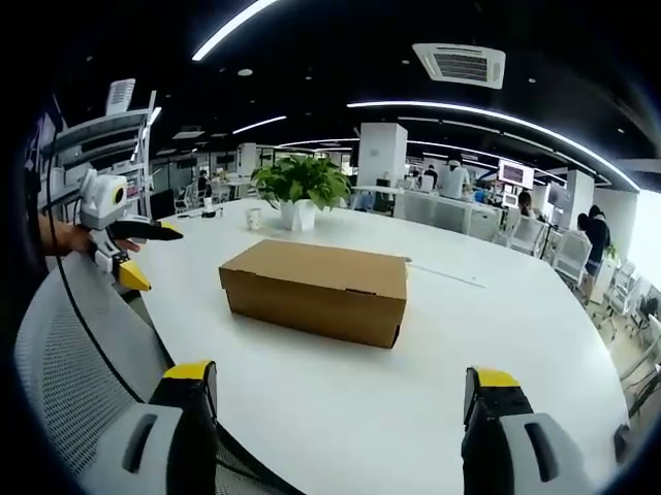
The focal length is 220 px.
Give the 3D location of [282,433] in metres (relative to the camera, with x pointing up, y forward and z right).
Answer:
(-0.177, 0.172, -0.061)

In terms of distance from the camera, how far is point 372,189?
371.4 centimetres

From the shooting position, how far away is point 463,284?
50.5 centimetres

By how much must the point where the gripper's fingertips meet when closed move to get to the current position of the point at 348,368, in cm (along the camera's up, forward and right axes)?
(-8.3, 14.0, 0.0)

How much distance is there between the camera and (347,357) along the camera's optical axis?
28.7 centimetres

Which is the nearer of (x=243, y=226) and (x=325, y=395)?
(x=325, y=395)

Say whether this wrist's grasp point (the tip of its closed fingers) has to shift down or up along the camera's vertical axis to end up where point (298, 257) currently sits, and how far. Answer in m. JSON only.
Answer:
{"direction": "up", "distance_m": 0.069}

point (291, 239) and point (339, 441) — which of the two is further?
point (291, 239)

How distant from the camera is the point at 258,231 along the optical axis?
2.728 ft

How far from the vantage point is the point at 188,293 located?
39.3 cm

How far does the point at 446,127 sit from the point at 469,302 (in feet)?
19.298

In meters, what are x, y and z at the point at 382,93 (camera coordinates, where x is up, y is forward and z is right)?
(3.246, 3.112, 0.794)

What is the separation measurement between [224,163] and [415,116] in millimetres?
5635

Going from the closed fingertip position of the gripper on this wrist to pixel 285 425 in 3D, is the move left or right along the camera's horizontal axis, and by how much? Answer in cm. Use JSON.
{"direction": "left", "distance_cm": 7.0}

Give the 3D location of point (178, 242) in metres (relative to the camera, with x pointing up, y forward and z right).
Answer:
(0.089, 0.691, -0.646)

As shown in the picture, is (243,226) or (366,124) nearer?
(243,226)

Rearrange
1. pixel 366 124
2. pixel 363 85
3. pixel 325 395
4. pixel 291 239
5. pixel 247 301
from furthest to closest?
pixel 366 124 → pixel 363 85 → pixel 291 239 → pixel 247 301 → pixel 325 395

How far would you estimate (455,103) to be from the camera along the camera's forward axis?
2.840m

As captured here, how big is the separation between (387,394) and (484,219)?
10.123 feet

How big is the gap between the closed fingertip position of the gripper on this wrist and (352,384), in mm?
150

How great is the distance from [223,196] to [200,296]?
614.5cm

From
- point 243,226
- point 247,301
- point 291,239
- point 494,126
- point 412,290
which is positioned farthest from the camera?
point 494,126

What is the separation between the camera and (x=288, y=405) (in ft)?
0.681

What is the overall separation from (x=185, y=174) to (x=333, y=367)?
7.227 meters

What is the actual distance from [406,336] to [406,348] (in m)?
0.028

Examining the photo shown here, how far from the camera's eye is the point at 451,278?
531 millimetres

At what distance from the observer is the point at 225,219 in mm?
1037
